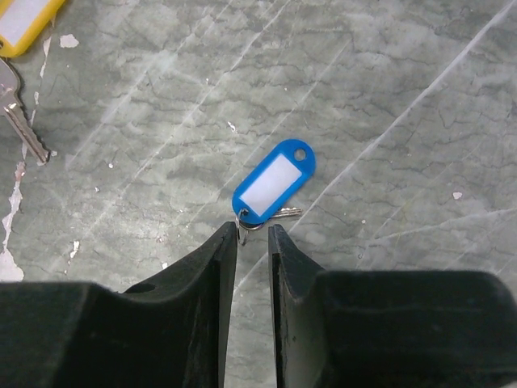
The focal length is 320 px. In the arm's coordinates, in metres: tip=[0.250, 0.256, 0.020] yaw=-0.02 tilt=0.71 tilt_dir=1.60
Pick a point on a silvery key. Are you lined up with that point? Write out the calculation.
Silvery key: at (20, 113)
Going straight down, the gripper lands at: (259, 222)
Error right in the picture: about -0.115 m
Error up in the picture: about 0.053 m
Picture right, in the arm's axes = (cos(yaw), sin(yaw)) = (cos(-0.02), sin(-0.02)) = (1.000, -0.020)
Picture up, in the arm's axes = (-sin(yaw), cos(yaw)) = (0.020, 1.000)
Move = error right * picture right + error up * picture up = -0.115 * (1.000, -0.020) + 0.053 * (0.020, 1.000) = (-0.114, 0.055) m
Goal = tip + move = (0.250, 0.256) + (-0.114, 0.055) = (0.136, 0.311) m
Distance to move = sqrt((-0.114)^2 + 0.055^2) = 0.127 m
Lined up (within 0.02 m)? 0.127 >= 0.02, so no
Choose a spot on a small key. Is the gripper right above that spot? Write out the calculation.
Small key: at (287, 212)
Going straight down, the gripper lands at: (259, 222)
Error right in the picture: about 0.014 m
Error up in the picture: about 0.004 m
Picture right, in the arm's axes = (cos(yaw), sin(yaw)) = (cos(-0.02), sin(-0.02)) = (1.000, -0.020)
Picture up, in the arm's axes = (-sin(yaw), cos(yaw)) = (0.020, 1.000)
Move = error right * picture right + error up * picture up = 0.014 * (1.000, -0.020) + 0.004 * (0.020, 1.000) = (0.014, 0.004) m
Goal = tip + move = (0.250, 0.256) + (0.014, 0.004) = (0.264, 0.260) m
Distance to move = sqrt(0.014^2 + 0.004^2) = 0.015 m
Lined up (within 0.02 m)? 0.015 < 0.02, so yes
